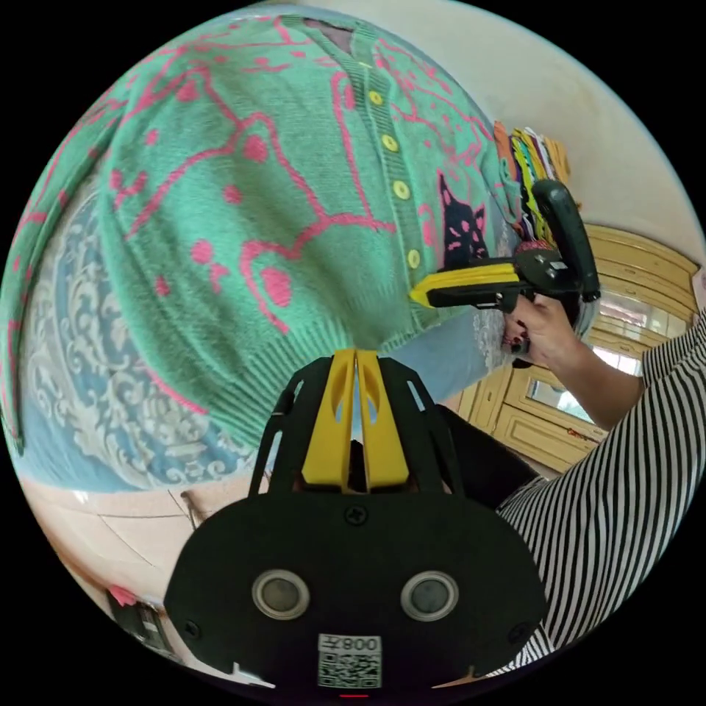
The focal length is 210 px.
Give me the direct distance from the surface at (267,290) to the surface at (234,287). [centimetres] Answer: About 3 cm.
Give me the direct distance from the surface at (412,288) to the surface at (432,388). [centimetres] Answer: About 23 cm.
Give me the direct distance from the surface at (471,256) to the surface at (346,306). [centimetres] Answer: About 31 cm.
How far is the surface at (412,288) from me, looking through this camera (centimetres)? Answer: About 29 cm.
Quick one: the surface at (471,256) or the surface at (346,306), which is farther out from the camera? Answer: The surface at (471,256).
